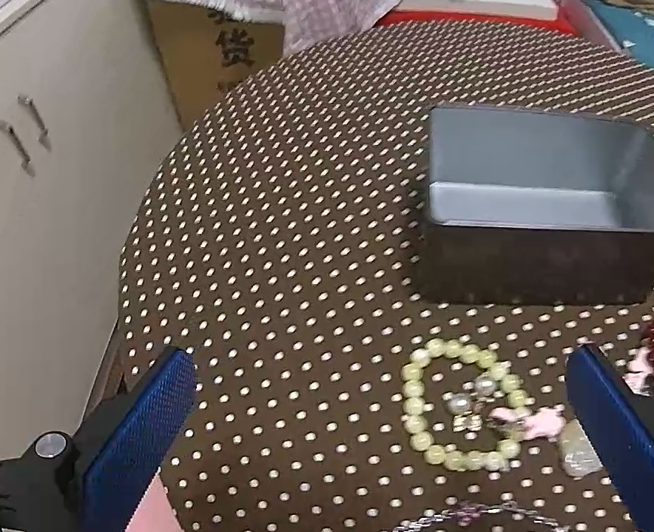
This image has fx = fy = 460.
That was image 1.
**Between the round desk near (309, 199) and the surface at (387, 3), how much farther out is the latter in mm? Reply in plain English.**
The camera's distance to the surface at (387, 3) is greater than its distance to the round desk near (309, 199) by 910 mm.

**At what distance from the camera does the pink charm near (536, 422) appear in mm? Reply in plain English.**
The pink charm near (536, 422) is at a depth of 200 mm.

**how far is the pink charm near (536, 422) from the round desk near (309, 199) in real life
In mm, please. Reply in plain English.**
The estimated distance from the pink charm near (536, 422) to the round desk near (309, 199) is 203 mm.

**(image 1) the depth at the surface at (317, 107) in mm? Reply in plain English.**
Judging by eye, the surface at (317, 107) is 378 mm from the camera.

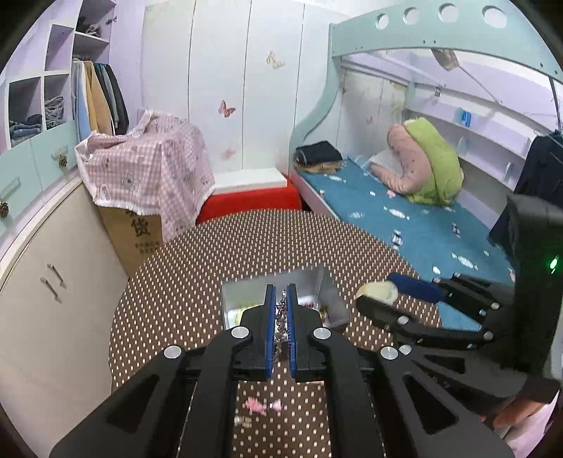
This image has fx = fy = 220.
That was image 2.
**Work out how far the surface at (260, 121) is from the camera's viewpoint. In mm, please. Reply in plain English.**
The estimated depth of the surface at (260, 121) from the camera is 1485 mm.

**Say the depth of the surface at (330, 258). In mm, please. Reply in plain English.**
The surface at (330, 258) appears at a camera distance of 419 mm.

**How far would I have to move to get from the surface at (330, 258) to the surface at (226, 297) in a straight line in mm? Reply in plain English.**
Measured in 3D, the distance from the surface at (330, 258) to the surface at (226, 297) is 221 mm.

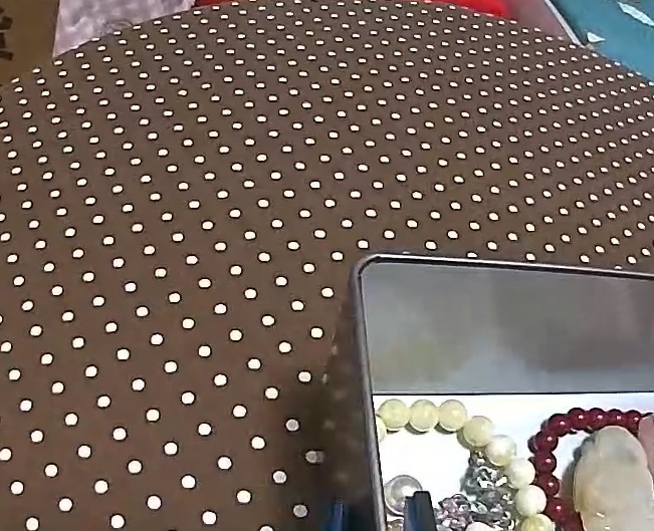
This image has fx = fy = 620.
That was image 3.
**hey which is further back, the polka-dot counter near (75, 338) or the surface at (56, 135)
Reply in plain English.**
Out of the polka-dot counter near (75, 338) and the surface at (56, 135), the one further from the camera is the surface at (56, 135).

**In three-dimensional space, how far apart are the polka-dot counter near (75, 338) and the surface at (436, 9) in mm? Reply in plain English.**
In the real scene, the polka-dot counter near (75, 338) and the surface at (436, 9) are separated by 305 mm, point to point.

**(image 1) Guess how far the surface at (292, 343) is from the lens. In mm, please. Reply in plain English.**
The surface at (292, 343) sits 251 mm from the camera.

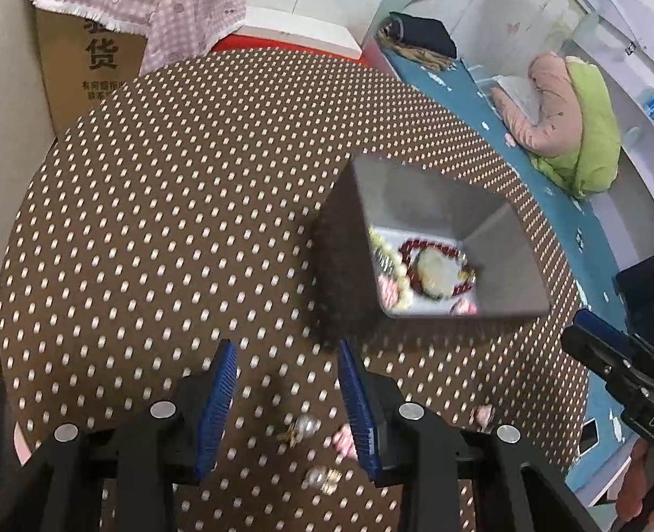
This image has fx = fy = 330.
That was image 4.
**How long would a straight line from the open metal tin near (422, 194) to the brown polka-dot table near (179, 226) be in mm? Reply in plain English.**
The real-world distance between the open metal tin near (422, 194) and the brown polka-dot table near (179, 226) is approximately 162 mm.

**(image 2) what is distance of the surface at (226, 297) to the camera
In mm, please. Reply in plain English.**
The depth at the surface at (226, 297) is 286 mm.

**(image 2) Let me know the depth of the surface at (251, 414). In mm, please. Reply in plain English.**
The distance from the camera to the surface at (251, 414) is 192 mm.

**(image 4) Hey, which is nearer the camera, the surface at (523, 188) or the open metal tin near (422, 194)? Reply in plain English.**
Between the surface at (523, 188) and the open metal tin near (422, 194), the one more in the foreground is the open metal tin near (422, 194).

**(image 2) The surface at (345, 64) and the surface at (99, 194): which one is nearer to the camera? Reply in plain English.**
The nearer to the camera, of the surface at (345, 64) and the surface at (99, 194), is the surface at (99, 194).

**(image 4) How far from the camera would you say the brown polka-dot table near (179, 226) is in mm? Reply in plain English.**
The depth of the brown polka-dot table near (179, 226) is 195 mm.

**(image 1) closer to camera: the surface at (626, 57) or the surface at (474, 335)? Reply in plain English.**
From the camera's viewpoint, the closer of the surface at (626, 57) and the surface at (474, 335) is the surface at (474, 335).

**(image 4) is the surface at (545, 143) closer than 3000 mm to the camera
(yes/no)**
Yes.

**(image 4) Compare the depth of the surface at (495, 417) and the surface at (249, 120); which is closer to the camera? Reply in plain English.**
Between the surface at (495, 417) and the surface at (249, 120), the lens is nearest to the surface at (495, 417).

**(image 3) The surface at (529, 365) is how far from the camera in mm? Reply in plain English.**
The camera is separated from the surface at (529, 365) by 179 mm.

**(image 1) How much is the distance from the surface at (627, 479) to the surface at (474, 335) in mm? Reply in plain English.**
As the crow flies, the surface at (627, 479) to the surface at (474, 335) is 173 mm.

